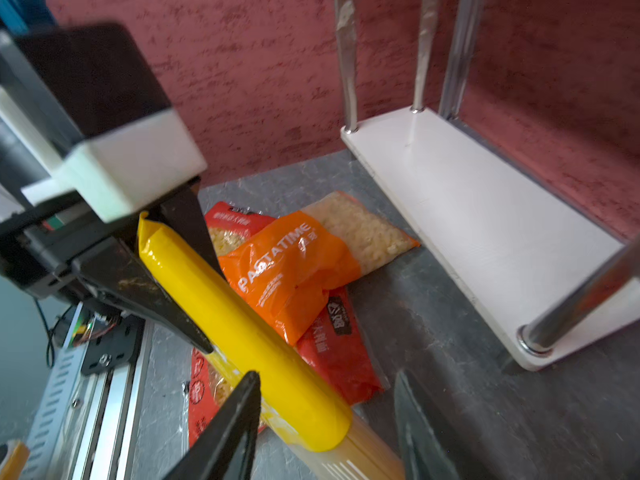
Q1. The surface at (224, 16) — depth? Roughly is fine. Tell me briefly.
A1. Somewhere near 471 mm.

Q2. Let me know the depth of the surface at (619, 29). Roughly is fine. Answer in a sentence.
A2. It's roughly 357 mm from the lens.

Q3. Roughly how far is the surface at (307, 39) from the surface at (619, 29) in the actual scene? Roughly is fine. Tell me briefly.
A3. Just about 476 mm.

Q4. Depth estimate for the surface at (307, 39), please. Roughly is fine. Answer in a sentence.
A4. I'd say 527 mm.

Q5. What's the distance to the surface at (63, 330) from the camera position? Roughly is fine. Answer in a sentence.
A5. The surface at (63, 330) sits about 408 mm away.

